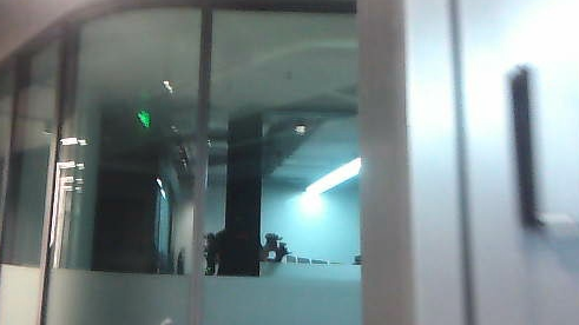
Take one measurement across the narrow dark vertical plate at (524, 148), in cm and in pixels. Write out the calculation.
Real size ≈ 8.4 cm
Edges: (518, 67), (531, 228)
Size in pixels = √((531 − 518)² + (228 − 67)²) = 162 px
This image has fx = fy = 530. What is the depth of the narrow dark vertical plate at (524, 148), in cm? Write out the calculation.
Depth = focal length × real size / size in pixels = 530 × 8.4 / 162 = 27.5 cm
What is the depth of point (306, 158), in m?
2.58
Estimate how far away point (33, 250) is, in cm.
296.1
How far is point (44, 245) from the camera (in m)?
2.88
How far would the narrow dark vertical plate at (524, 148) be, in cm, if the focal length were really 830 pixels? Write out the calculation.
Depth = focal length × real size / size in pixels = 830 × 8.4 / 162 = 43.0 cm
